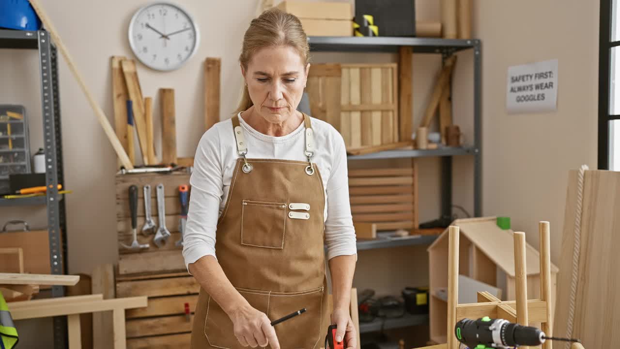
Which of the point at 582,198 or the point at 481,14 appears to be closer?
the point at 582,198

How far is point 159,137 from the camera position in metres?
3.21

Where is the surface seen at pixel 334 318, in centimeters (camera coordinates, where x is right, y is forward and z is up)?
(7, 155, -40)

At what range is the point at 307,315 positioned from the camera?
5.54 ft

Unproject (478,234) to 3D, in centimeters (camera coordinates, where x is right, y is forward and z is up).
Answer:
(85, 286, -30)

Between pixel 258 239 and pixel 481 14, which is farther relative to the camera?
pixel 481 14

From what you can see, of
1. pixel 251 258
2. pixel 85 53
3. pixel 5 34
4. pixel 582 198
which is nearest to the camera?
pixel 251 258

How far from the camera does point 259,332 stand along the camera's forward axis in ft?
4.53

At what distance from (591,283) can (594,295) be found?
0.05 metres

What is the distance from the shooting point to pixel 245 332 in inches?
55.0

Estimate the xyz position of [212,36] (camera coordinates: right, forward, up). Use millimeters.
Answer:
(-561, 3250, 796)

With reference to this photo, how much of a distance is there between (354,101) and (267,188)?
1.70m

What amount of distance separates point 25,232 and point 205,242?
1.62 meters

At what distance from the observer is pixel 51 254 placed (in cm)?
271

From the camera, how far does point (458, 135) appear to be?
3406mm

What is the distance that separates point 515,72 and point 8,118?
2607 mm

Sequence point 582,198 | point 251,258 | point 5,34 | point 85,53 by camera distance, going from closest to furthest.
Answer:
point 251,258, point 582,198, point 5,34, point 85,53

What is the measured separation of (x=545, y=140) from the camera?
9.13 ft

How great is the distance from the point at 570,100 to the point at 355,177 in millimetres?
1275

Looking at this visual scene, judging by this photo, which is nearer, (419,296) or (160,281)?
(160,281)

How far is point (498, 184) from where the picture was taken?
3189 mm

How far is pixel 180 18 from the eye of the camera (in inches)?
125

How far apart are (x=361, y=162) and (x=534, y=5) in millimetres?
1322
